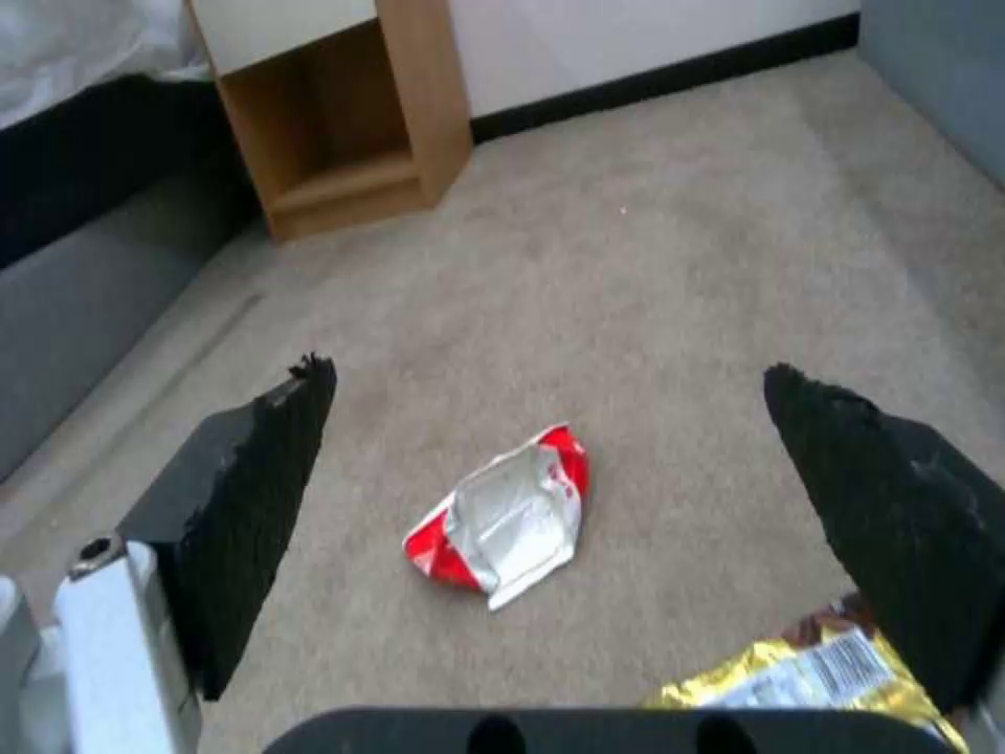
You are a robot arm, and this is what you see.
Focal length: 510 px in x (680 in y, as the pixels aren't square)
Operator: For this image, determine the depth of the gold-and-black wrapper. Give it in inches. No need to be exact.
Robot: That's 11 inches.
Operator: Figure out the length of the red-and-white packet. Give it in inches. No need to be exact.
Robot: Around 5 inches long.
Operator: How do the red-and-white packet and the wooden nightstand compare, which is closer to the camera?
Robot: The red-and-white packet is in front.
